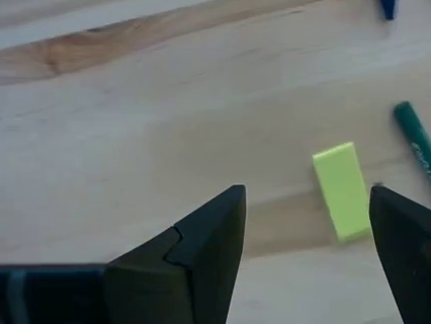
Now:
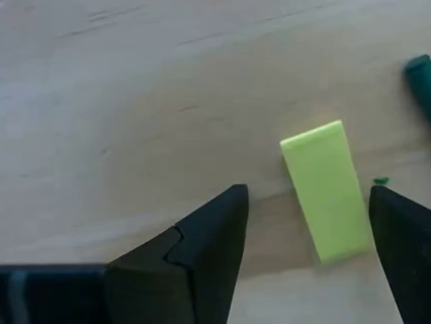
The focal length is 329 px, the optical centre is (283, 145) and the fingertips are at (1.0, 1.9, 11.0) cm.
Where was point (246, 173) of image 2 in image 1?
[286, 177]
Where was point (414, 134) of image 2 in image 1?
[399, 152]
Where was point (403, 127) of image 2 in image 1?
[392, 147]
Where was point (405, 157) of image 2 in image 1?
[393, 168]
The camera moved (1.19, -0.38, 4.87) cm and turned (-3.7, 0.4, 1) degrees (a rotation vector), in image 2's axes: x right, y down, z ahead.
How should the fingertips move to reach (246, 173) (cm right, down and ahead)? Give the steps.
In image 1: (286, 177)
Lens distortion: small
Corrected for the turn = (286, 177) rotated by (3.7, -0.4, -1) degrees = (284, 156)
Shift in x = 284 - 246 = 38 px
Pixels from centre = 284 - 283 = 1 px
Depth = (focal length * move right - pixels from centre * move ahead) / shift = (329 * 1.19 - 1 * 4.87) / 38 = (391.51 - 4.87) / 38 = 386.64 / 38 = 10.2 cm
Right of the camera = (x - centre x) * depth / focal length = (246 - 283) * 10.2 / 329 = -1.1 cm
Down from the camera = (y - centre y) * depth / focal length = (173 - 145) * 10.2 / 329 = 0.9 cm
Offset = (right, down, depth) - fingertips = (-1.1, 0.9, 10.2) - (1.0, 1.9, 11.0) = (-2.1, -1.0, -0.8) cm
Between the fingers? maybe
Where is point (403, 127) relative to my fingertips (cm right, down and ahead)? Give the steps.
In image 1: (392, 147)
Lens distortion: small, but the shift is too small to rely on once the turn is undone
Depth ≈ 9.9 cm
Right of the camera = (x - centre x) * depth / focal length = (403 - 283) * 9.9 / 329 = 3.6 cm
Down from the camera = (y - centre y) * depth / focal length = (127 - 145) * 9.9 / 329 = -0.5 cm
Offset = (right, down, depth) - fingertips = (3.6, -0.5, 9.9) - (1.0, 1.9, 11.0) = (2.6, -2.4, -1.1) cm
Between the fingers? no
